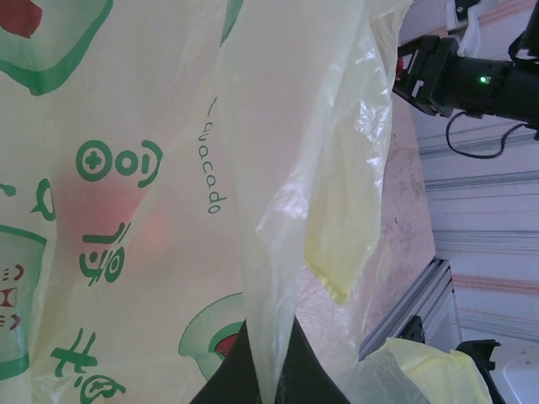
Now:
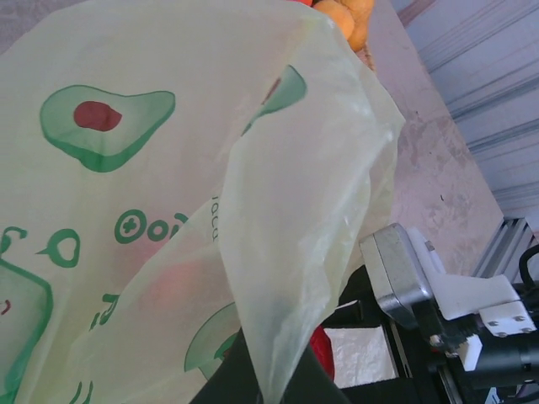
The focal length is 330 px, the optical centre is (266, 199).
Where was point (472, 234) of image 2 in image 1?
[410, 261]
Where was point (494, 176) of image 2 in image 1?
[436, 217]
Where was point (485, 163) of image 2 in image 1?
[432, 203]
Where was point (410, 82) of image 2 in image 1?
[396, 107]
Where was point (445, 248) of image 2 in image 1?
[387, 267]
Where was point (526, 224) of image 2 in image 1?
[449, 266]
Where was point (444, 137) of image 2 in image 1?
[409, 167]
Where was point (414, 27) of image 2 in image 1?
hidden
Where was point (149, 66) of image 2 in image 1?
out of view
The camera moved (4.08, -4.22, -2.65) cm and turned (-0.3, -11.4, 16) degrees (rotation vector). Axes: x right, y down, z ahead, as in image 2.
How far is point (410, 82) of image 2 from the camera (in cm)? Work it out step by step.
Match in image 1: (396, 107)
Lens distortion: small
Without the rotation = (396, 107) rotated by (0.3, 11.4, -16) degrees = (443, 51)
Shift in x = 443 − 410 = 33 px
Pixels from centre = 443 − 266 = 177 px
Depth = (focal length × move right − pixels from centre × move ahead) ÷ shift = (330 × 4.08 − 177 × (-2.65)) ÷ 33 = (1346.4 − (-469.05)) ÷ 33 = 1815.45 ÷ 33 = 55.0 cm
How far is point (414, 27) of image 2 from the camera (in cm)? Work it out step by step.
Match in image 1: hidden, so can't triangulate
Depth by eye ≈ 63.2 cm
